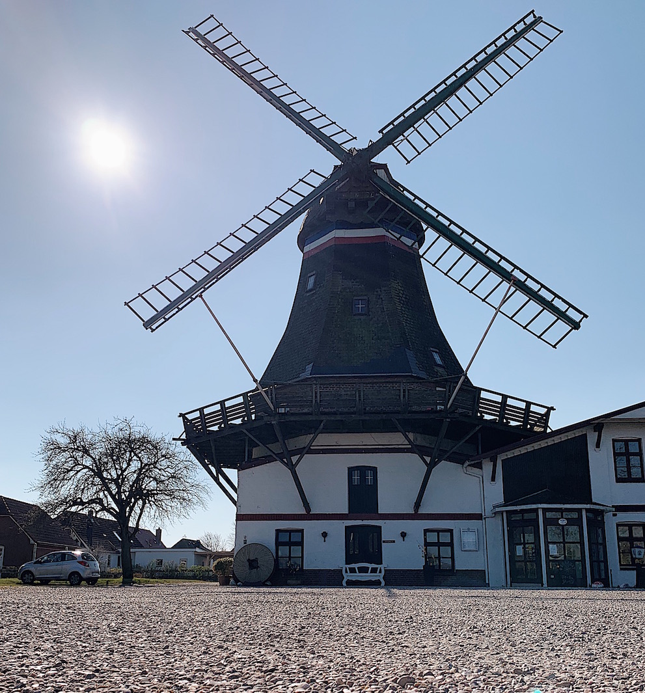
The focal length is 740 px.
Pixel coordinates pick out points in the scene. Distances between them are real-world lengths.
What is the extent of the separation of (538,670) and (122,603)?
28.3 feet

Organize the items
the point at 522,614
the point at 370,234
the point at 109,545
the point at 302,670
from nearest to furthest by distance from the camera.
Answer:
the point at 302,670 < the point at 522,614 < the point at 370,234 < the point at 109,545

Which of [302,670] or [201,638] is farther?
[201,638]

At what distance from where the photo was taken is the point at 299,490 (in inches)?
888

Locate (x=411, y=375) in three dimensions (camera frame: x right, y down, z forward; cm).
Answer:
(270, 89, 2238)

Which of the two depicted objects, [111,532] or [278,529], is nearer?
[278,529]

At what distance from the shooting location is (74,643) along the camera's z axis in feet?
23.3

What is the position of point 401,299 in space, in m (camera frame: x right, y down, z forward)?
(2.63, -1.57, 24.64)

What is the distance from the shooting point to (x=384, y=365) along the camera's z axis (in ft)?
75.6

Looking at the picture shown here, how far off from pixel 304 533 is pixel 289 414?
4.03 metres

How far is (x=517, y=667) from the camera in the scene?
591 cm

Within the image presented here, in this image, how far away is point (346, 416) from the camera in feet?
70.1

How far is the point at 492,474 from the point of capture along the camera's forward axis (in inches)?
887

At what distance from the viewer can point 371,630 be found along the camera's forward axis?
848 cm

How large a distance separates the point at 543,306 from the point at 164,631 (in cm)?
1798

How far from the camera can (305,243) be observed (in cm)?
2717

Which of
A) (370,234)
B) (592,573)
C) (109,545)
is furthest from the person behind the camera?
(109,545)

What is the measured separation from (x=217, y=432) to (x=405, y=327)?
684 centimetres

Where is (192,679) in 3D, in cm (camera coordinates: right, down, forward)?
(-94, 240, 532)

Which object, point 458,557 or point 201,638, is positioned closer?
point 201,638

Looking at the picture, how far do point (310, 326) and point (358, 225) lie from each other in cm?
402

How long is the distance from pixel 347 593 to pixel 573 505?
7513 mm

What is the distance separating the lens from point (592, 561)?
66.9ft
